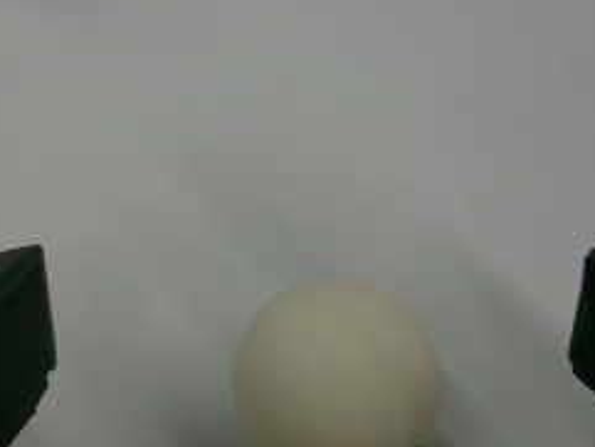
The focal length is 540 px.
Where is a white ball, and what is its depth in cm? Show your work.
Location: (337, 374)
Edges: (235, 386), (438, 386)
Size in pixels = 438 - 235 = 203 px
Real size ≈ 3.7 cm
Distance = focal length · real size / size in pixels = 540 · 3.7 / 203 = 9.8 cm
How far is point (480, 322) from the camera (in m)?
0.137
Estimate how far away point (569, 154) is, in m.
0.167
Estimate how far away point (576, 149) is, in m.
0.168
